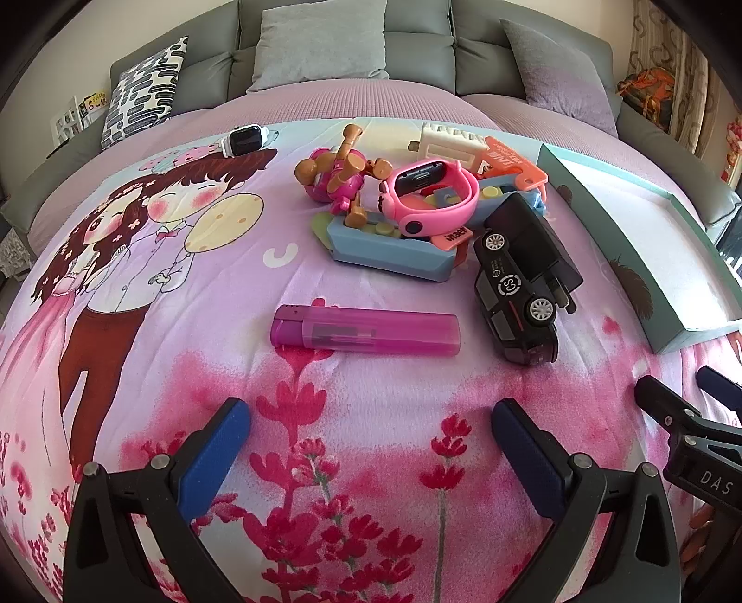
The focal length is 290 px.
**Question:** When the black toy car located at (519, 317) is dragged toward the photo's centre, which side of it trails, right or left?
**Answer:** right

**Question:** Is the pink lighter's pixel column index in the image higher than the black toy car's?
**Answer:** no

